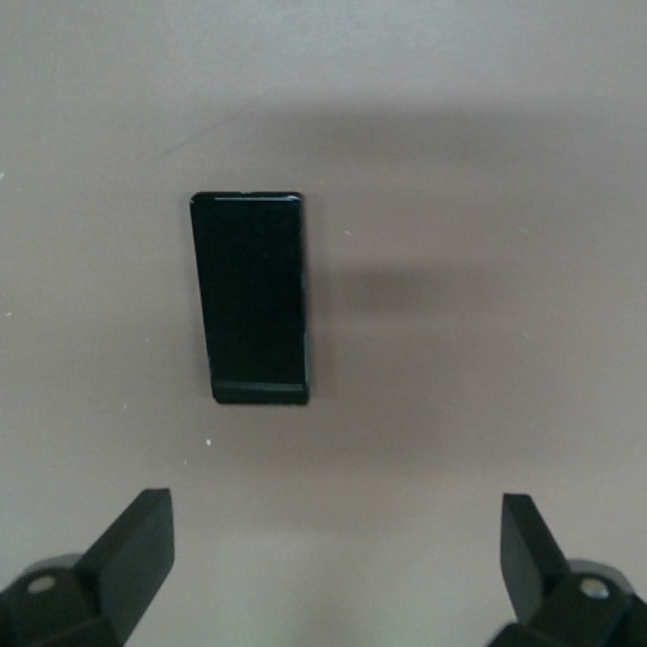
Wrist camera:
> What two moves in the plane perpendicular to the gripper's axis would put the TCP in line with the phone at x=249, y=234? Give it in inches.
left by 2.8 in; up by 3.2 in
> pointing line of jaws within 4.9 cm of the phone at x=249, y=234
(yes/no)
no
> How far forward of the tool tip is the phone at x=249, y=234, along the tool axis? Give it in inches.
8.4 in
